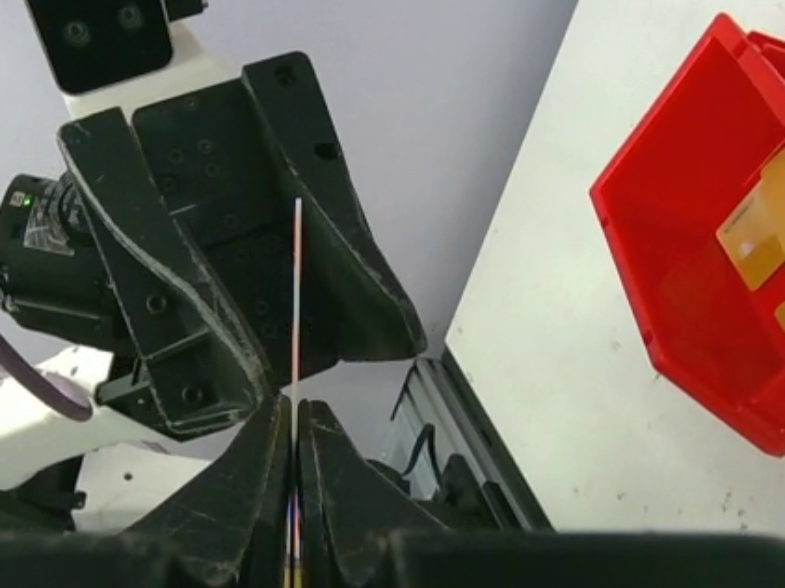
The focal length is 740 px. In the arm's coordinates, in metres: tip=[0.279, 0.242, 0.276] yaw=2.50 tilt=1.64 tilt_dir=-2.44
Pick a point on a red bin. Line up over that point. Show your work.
Red bin: at (653, 181)
Spot straight below the gripper: right of the image
Offset right in the image ≈ -0.015 m
Offset up in the image ≈ 0.278 m
Image right, in the arm's axes = (cos(yaw), sin(yaw)) = (cos(2.50), sin(2.50)) = (-0.801, 0.598)
Image up, in the arm's axes = (-sin(yaw), cos(yaw)) = (-0.598, -0.801)
Move = offset right * image right + offset up * image up = -0.015 * (-0.801, 0.598) + 0.278 * (-0.598, -0.801) = (-0.154, -0.232) m
New position = tip + move = (0.279, 0.242) + (-0.154, -0.232) = (0.125, 0.010) m
Length of the move = sqrt((-0.154)^2 + (-0.232)^2) = 0.278 m
Lined up already (within 0.02 m)? 0.278 >= 0.02, so no
